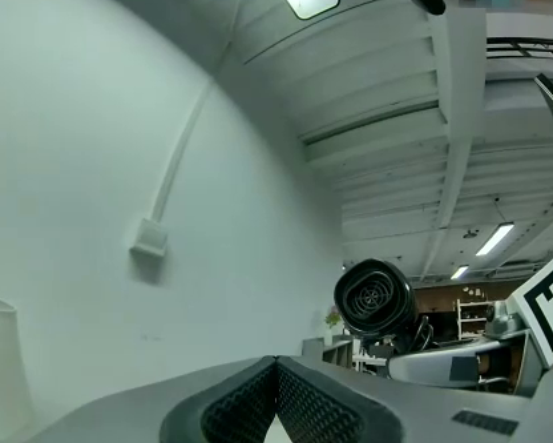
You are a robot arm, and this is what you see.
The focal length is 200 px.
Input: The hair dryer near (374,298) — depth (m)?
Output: 0.151m.
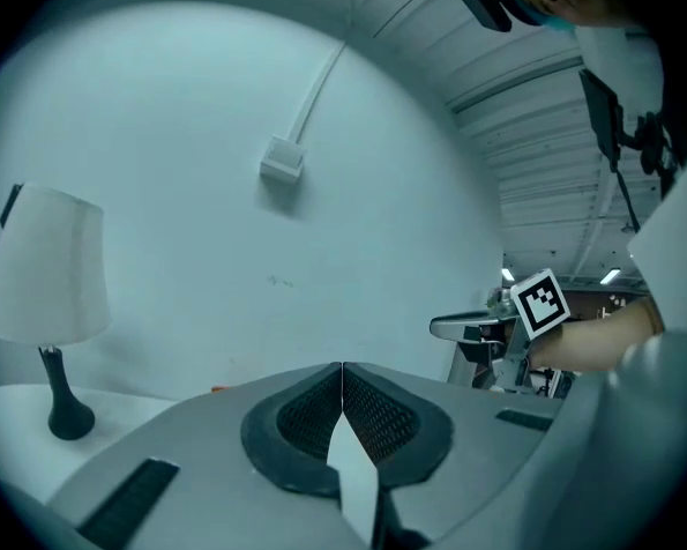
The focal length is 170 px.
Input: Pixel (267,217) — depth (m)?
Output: 0.358m.
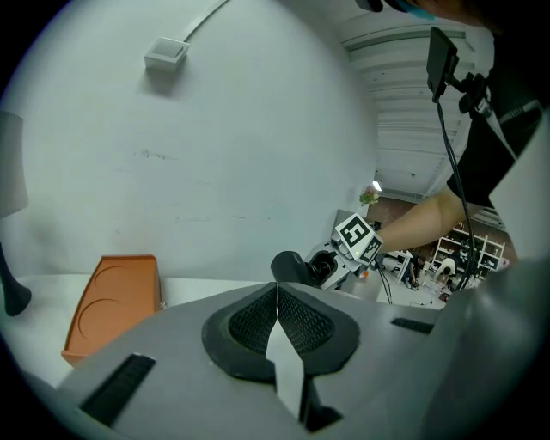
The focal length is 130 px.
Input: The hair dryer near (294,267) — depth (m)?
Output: 0.237m.
